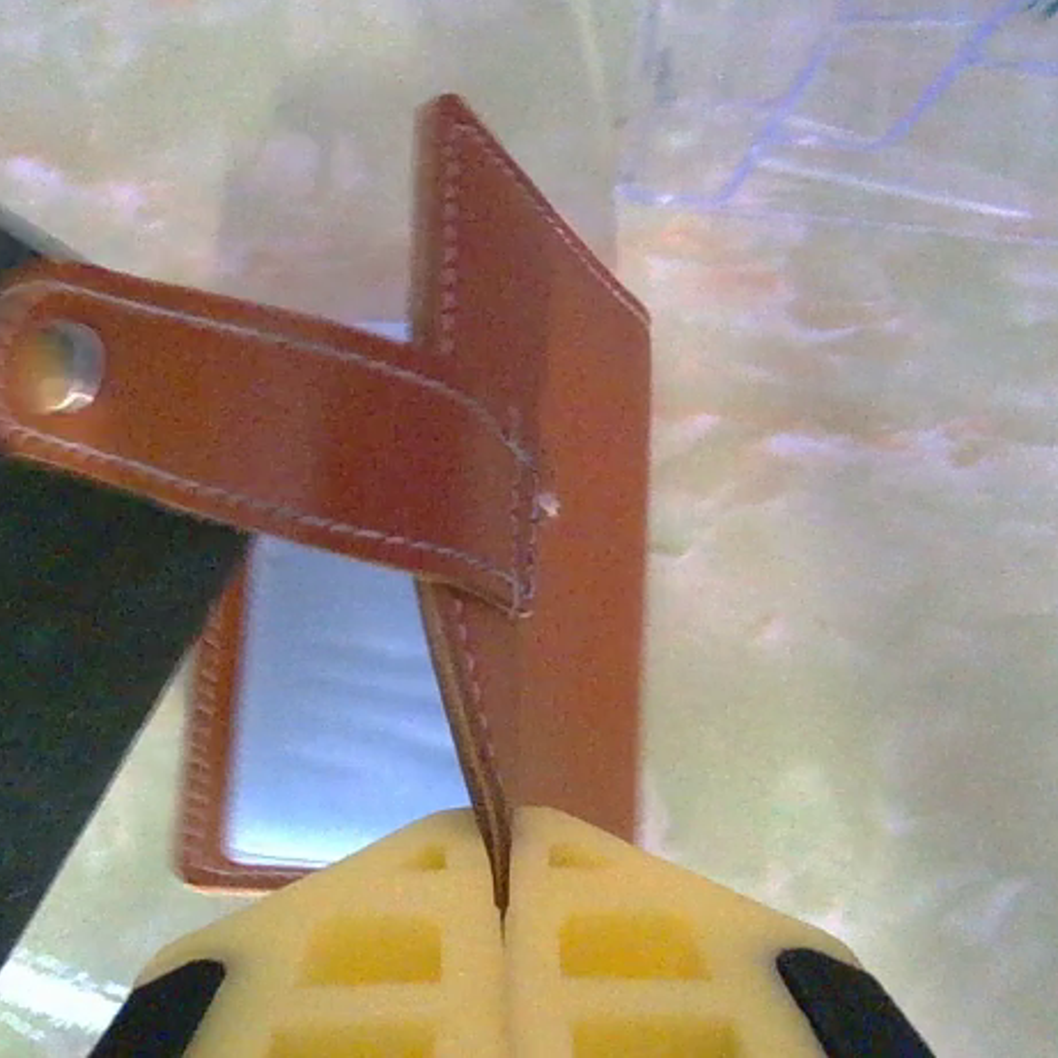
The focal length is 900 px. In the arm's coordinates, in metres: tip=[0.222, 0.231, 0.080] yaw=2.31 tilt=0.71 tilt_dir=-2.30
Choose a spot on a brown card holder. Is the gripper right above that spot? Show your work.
Brown card holder: at (469, 455)
Going straight down, the gripper lands at: (536, 815)
Gap right in the picture ≈ 0.000 m
Gap up in the picture ≈ 0.040 m
Picture right, in the arm's axes = (cos(yaw), sin(yaw)) = (cos(2.31), sin(2.31)) = (-0.674, 0.739)
Picture up, in the arm's axes = (-sin(yaw), cos(yaw)) = (-0.739, -0.674)
Move = gap right × picture right + gap up × picture up = 0.000 × (-0.674, 0.739) + 0.040 × (-0.739, -0.674) = (-0.030, -0.027) m
Goal = tip + move = (0.222, 0.231) + (-0.030, -0.027) = (0.192, 0.204) m
Distance to move = √((-0.030)² + (-0.027)²) = 0.040 m
Lined up (within 0.02 m)? 0.040 ≥ 0.02, so no
